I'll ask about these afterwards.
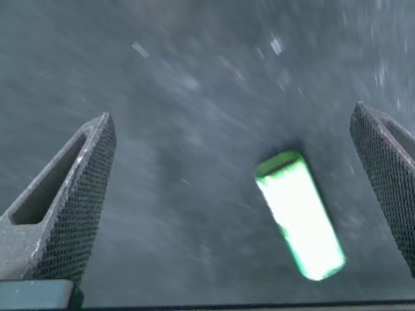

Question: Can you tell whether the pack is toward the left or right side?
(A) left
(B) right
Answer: (B) right

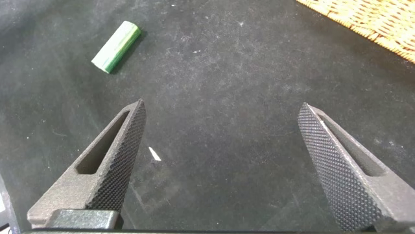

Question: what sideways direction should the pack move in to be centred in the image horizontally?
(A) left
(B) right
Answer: (B) right

